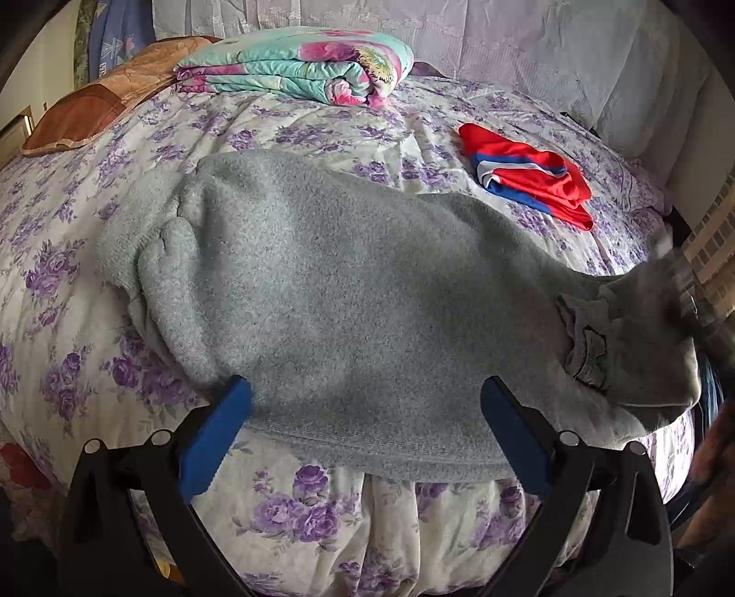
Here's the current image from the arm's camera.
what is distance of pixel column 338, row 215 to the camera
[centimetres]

Roughly 15.8 cm.

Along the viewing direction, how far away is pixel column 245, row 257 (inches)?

Roughly 4.7 in.

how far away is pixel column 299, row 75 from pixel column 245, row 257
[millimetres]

Roughly 425 mm.

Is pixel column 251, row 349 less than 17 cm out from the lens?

Yes.

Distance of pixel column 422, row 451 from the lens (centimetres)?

Roughly 11.8 cm.

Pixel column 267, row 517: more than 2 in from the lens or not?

Yes.

